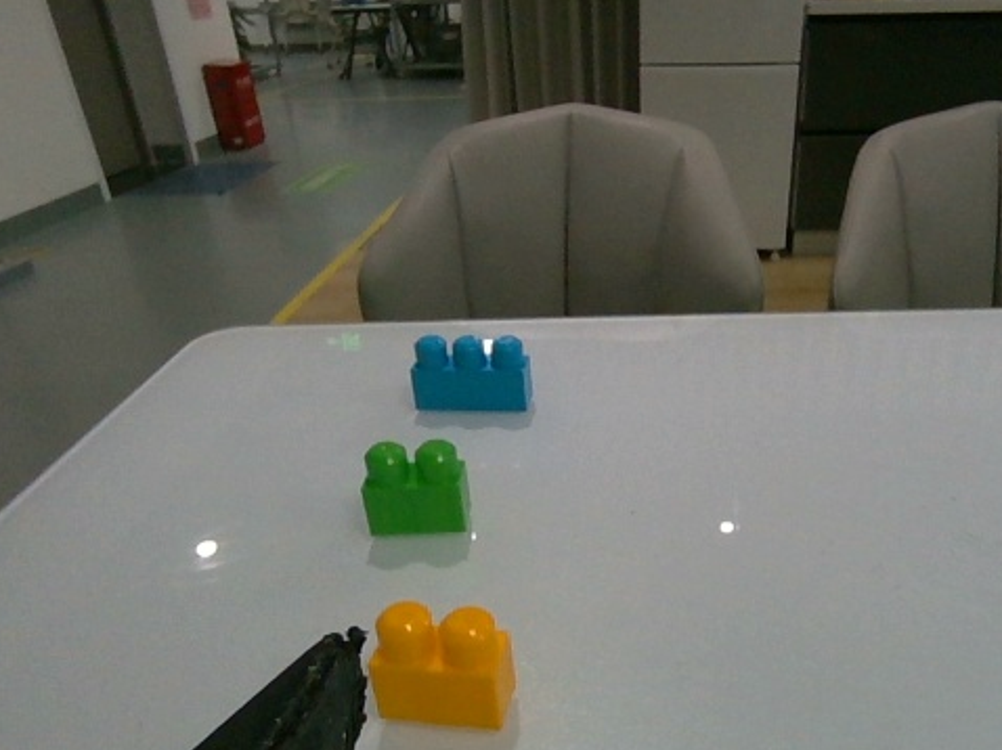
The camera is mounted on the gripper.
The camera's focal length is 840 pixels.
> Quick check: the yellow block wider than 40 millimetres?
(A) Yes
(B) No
(A)
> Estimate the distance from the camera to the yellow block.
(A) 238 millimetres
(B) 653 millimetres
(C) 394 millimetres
(C)
